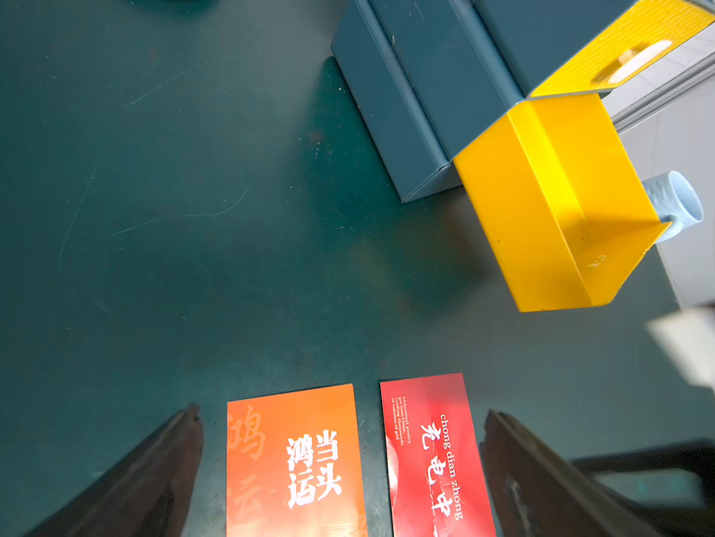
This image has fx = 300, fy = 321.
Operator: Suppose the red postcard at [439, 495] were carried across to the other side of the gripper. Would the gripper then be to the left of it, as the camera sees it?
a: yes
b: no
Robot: b: no
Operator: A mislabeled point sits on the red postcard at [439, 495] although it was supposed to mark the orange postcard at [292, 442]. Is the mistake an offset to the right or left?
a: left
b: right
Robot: b: right
